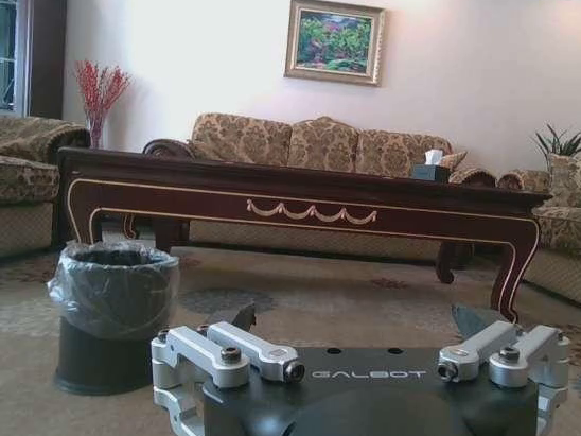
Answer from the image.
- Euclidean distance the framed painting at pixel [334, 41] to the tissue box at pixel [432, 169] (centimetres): 215.7
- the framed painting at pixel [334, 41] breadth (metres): 0.801
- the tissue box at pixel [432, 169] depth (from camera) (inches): 70.3
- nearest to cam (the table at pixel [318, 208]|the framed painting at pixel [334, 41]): table
